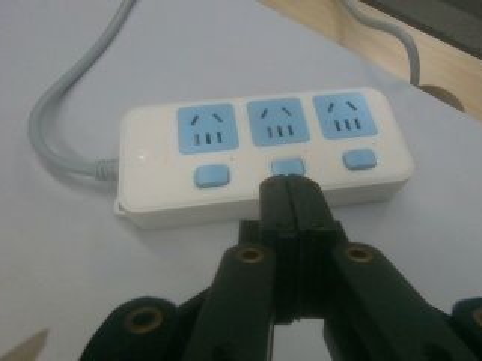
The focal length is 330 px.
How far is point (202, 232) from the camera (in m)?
0.19
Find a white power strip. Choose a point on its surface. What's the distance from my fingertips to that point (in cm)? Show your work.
Where the fingertips would meet: at (282, 199), depth ≈ 11.2 cm
White power strip: at (265, 154), depth ≈ 18.5 cm
Forward = object depth - fingertip depth = 18.5 - 11.2 = 7.3 cm
Right of the fingertips ≈ -0.4 cm
Down from the fingertips ≈ -2.1 cm
Total distance = sqrt(forward^2 + right^2 + down^2) = sqrt(7.3^2 + (-0.4)^2 + (-2.1)^2) = 7.6 cm
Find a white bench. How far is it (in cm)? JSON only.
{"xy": [29, 263], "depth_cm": 18.1}
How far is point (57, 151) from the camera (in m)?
0.21
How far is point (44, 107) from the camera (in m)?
0.22
